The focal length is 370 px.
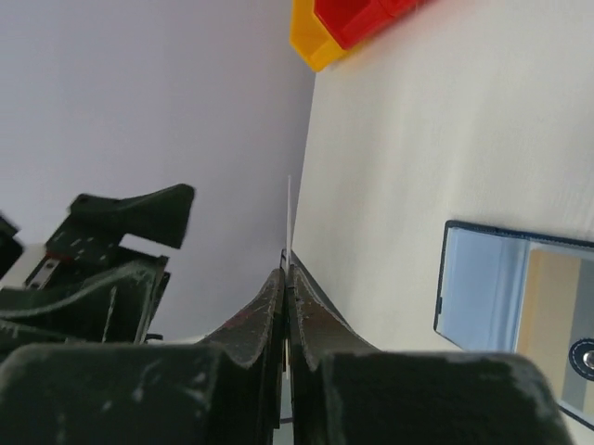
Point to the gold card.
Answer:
(289, 211)

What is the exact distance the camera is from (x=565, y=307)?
0.712 feet

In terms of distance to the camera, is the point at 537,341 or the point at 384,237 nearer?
the point at 537,341

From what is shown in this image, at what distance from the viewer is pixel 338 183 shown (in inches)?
22.43

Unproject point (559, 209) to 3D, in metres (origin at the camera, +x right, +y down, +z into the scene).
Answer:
(0.168, -0.011, 0.230)

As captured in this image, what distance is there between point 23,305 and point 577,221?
0.352 metres

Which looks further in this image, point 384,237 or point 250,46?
point 250,46

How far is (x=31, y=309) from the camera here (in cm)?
23.0

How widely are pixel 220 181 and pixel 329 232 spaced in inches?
11.39

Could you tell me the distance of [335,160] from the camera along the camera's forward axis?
1.925ft

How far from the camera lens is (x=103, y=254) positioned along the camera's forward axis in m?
0.281

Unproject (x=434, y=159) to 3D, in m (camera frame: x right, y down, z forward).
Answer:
(0.133, -0.063, 0.350)

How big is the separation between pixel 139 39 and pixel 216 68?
0.141m

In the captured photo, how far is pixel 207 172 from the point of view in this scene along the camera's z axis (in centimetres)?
74.6

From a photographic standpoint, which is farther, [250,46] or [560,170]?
[250,46]

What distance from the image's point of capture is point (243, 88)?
72.2cm

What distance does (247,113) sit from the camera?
29.01 inches

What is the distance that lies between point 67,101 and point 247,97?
324mm

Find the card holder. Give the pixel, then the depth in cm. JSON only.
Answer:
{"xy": [483, 279], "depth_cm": 27.9}
